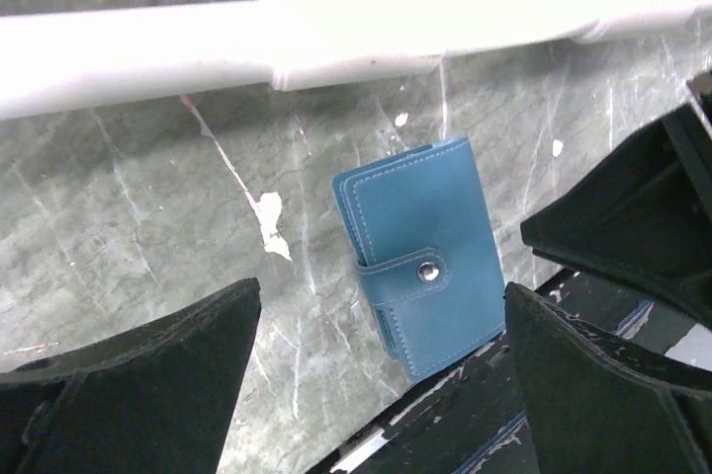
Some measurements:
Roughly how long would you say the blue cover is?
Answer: End to end, the blue cover spans about 4.2 inches.
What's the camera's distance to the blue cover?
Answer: From the viewpoint of this photo, the blue cover is 7.6 inches away.
